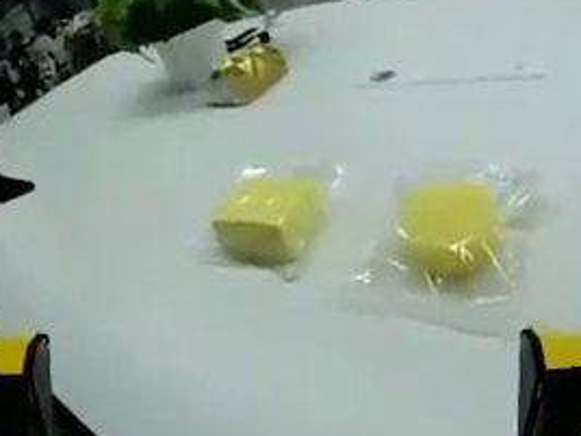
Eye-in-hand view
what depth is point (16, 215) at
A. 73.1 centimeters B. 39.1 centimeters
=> A
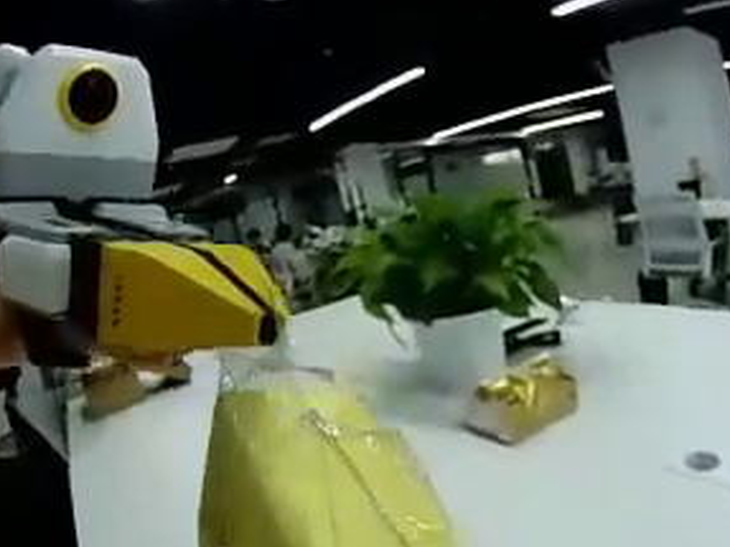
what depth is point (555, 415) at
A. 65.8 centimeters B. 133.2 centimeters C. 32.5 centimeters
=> A
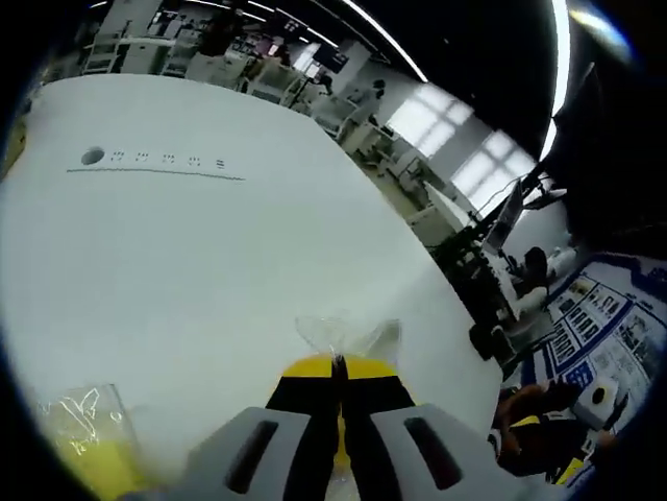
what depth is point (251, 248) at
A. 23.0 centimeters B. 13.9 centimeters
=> A
